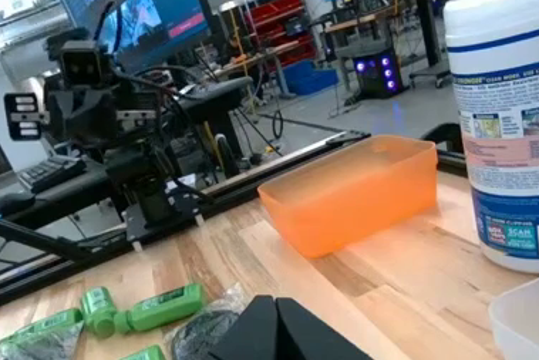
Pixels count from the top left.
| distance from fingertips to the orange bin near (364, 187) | 39.0 cm |
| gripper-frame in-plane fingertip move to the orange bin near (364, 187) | right 12.5 cm; down 6.2 cm |
